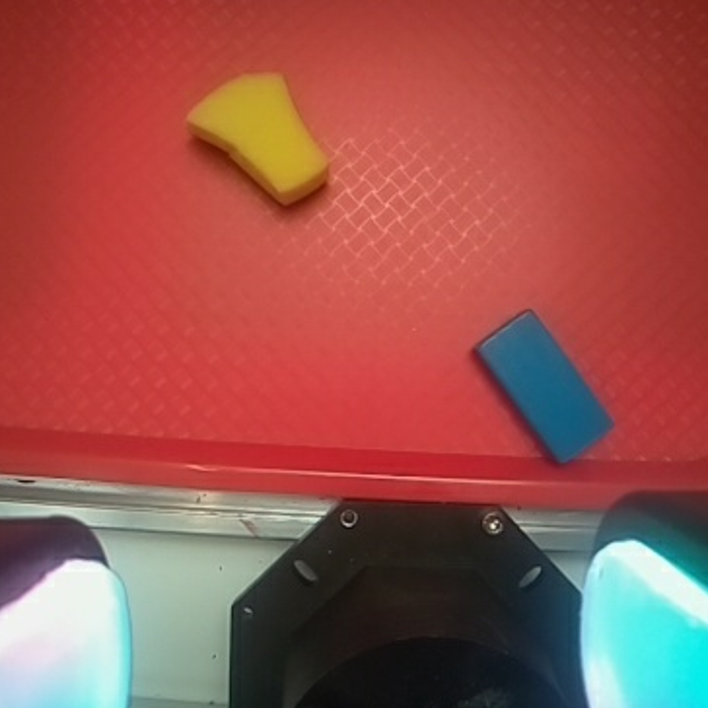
object length the blue block (m)	0.063
estimated width of the blue block (m)	0.031
camera-to-blue block distance (m)	0.270
